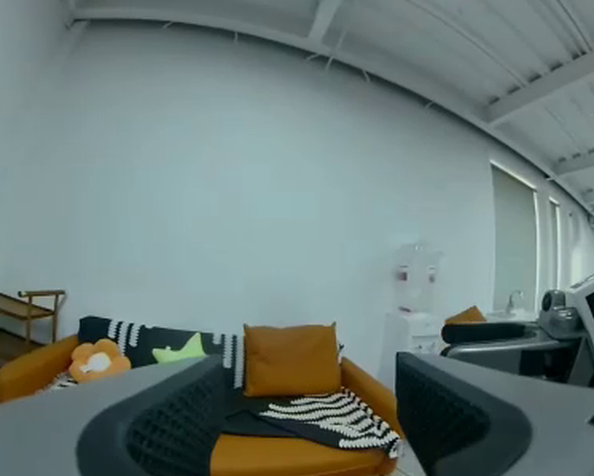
The z-distance from the camera to pixel 185,265 is 1.35 meters.
In the real scene, pixel 432,425 and pixel 400,81 are separated by 2.29 meters, point to point.
The distance between the lens and pixel 258,403 is 1.06 meters.
Straight-line distance, pixel 281,263 to pixel 357,51: 1.72 meters.
Between pixel 357,51 and pixel 171,233, the object deeper in the scene is pixel 357,51.
